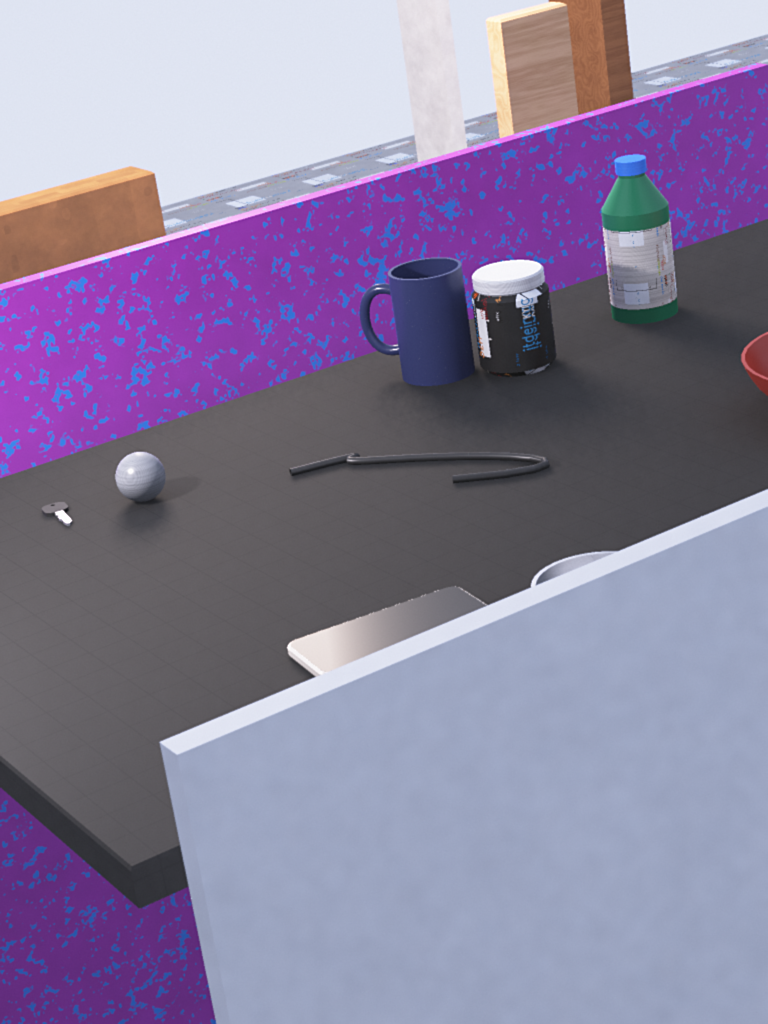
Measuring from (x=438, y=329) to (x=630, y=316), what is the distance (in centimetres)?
22.0

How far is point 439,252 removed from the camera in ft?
7.954

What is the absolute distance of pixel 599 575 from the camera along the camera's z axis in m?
1.276

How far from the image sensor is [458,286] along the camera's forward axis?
6.612ft

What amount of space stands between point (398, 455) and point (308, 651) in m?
0.374

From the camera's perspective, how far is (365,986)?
1.253 m

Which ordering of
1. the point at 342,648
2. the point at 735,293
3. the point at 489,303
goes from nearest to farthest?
the point at 342,648 → the point at 489,303 → the point at 735,293

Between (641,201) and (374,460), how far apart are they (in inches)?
16.58

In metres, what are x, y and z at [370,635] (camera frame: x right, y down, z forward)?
(-0.010, 0.087, 1.532)

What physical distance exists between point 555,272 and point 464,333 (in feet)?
1.694

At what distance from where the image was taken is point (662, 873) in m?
1.365

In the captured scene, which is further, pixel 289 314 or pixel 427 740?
pixel 289 314

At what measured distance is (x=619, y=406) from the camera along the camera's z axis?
191.5 cm

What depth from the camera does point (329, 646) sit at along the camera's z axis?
1.525 metres

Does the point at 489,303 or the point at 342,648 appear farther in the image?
the point at 489,303

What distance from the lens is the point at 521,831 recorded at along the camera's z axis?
1290mm

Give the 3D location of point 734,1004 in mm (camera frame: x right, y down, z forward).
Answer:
(232, 326, 1434)
